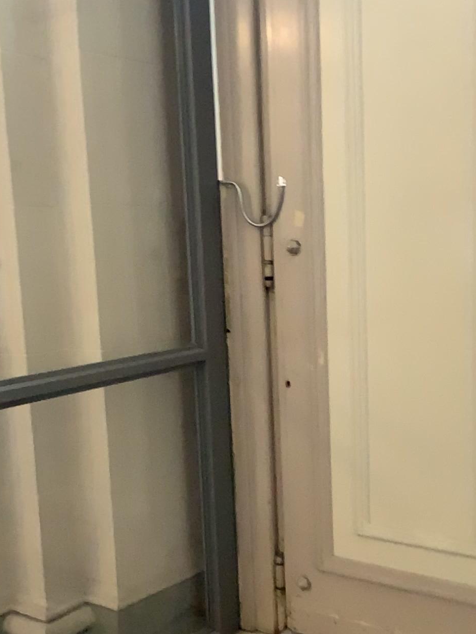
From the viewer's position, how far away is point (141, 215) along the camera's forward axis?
3.07 meters

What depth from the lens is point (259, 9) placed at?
2961 mm

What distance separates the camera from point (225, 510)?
316 cm

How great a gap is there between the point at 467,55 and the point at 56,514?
210 centimetres

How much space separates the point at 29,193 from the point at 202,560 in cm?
154

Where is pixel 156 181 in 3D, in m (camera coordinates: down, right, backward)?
(-0.51, -0.31, -3.17)

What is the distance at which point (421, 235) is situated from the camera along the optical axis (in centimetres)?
269

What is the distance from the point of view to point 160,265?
319 centimetres

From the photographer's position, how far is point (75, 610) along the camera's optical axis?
9.80 feet

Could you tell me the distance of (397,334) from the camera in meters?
2.76

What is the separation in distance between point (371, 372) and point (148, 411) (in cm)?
86

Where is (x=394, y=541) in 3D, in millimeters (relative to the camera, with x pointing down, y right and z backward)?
(792, 550, -2831)

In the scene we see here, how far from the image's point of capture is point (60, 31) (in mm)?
2926

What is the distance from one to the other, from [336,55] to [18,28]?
3.60 ft

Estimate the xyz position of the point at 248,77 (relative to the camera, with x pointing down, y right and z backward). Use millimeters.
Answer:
(-856, 39, -3005)

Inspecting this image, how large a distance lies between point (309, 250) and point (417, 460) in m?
0.83

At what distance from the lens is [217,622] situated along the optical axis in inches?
124

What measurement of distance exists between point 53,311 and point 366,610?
5.16ft
